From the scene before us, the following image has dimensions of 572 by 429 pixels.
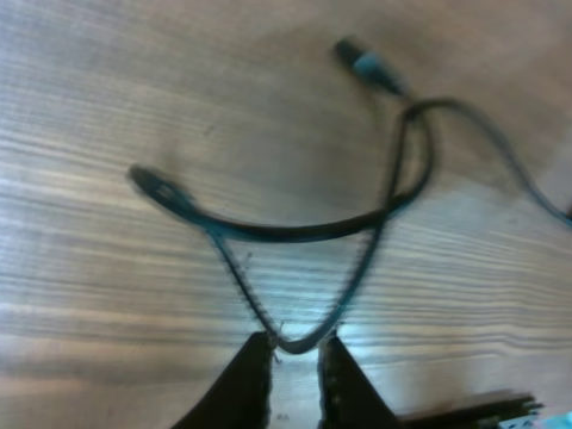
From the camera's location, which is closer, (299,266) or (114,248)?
(114,248)

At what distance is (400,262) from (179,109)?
209 mm

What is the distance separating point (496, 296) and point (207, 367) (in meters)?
0.301

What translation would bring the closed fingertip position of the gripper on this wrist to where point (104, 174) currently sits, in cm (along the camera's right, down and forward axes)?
(-9.3, -5.4, 10.1)

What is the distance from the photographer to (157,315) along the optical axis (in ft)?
0.787

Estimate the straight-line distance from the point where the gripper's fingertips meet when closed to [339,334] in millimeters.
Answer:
234

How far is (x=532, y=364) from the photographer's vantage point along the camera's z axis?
0.499 metres

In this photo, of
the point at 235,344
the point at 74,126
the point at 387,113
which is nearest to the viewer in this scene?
the point at 74,126

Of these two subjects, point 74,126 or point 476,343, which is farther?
point 476,343

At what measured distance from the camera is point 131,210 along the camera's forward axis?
0.684 ft

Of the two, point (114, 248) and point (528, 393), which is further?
point (528, 393)

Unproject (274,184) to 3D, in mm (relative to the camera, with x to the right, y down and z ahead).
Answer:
(-7, -19, 237)

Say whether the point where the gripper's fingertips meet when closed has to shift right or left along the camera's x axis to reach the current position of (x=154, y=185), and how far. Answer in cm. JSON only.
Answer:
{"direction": "left", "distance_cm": 7.2}

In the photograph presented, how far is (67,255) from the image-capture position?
205 millimetres

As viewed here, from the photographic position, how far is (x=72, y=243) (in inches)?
7.99

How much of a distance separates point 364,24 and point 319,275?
16.7cm

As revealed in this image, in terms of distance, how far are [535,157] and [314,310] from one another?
0.237m

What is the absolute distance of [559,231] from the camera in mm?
395

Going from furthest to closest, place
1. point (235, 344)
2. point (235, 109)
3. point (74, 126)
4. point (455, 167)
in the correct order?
1. point (455, 167)
2. point (235, 344)
3. point (235, 109)
4. point (74, 126)

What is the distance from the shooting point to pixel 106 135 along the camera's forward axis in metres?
0.190

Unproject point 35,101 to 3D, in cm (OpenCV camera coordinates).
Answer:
(-11.1, -5.0, 17.3)

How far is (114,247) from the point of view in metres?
0.213

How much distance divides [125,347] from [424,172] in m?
0.235

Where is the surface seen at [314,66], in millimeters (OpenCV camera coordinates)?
(16, -84, 218)

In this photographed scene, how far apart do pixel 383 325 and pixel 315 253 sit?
4.52 inches

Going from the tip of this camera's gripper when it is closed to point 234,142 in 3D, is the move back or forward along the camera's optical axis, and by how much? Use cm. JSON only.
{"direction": "forward", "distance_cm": 12.1}

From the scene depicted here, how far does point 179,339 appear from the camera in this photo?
253 mm
